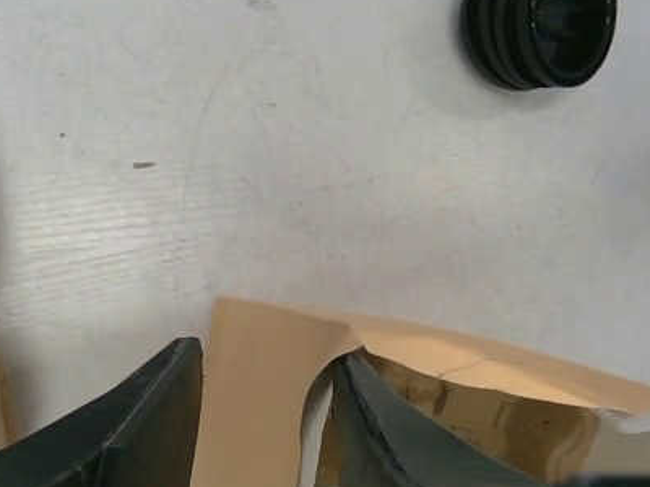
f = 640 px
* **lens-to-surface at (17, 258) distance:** 35.9 cm
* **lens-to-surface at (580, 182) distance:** 48.4 cm
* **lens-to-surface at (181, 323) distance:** 38.6 cm
